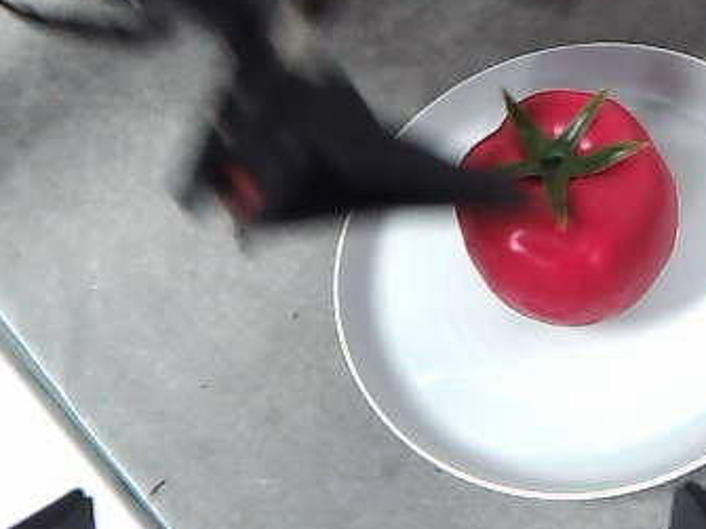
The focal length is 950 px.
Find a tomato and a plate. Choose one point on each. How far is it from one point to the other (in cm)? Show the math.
Tomato: pixel (570, 258), depth: about 31.7 cm
Plate: pixel (519, 405), depth: about 35.6 cm
Difference in the image plane: about 5.5 cm
Depth difference = 35.6 - 31.7 = 3.9 cm
Straight-line distance = sqrt(difference in the image plane^2 + depth difference^2) = sqrt(5.5^2 + 3.9^2) = 6.7 cm
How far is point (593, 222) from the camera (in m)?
0.32
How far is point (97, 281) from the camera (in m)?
0.45
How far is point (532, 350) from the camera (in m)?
0.36
